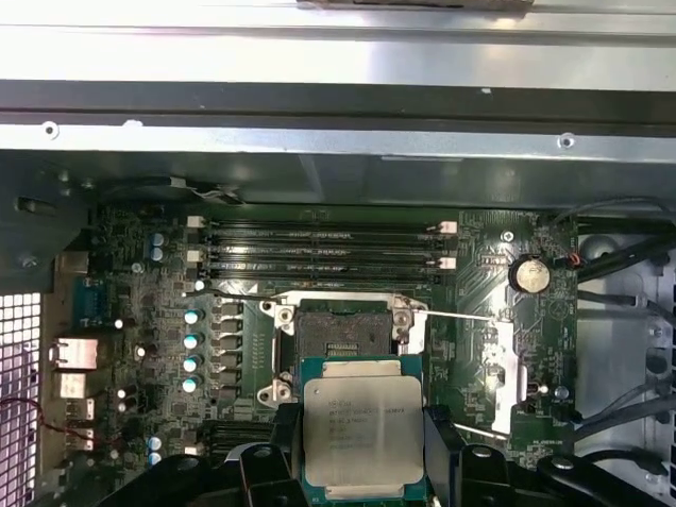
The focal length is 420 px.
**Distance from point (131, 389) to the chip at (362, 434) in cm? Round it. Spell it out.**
Seventeen centimetres

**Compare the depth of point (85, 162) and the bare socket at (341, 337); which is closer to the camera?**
Point (85, 162)

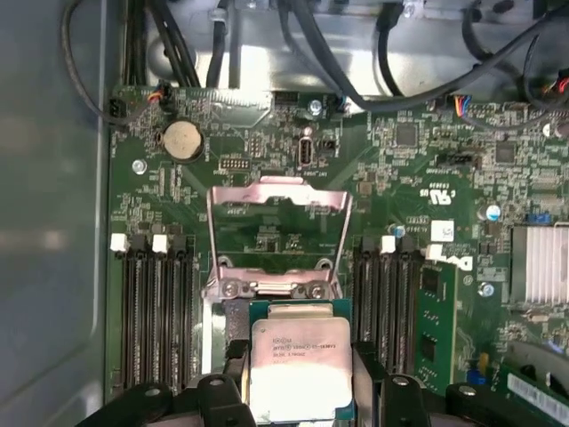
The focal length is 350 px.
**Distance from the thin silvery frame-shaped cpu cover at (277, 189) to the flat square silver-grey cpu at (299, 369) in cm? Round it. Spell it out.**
Nine centimetres

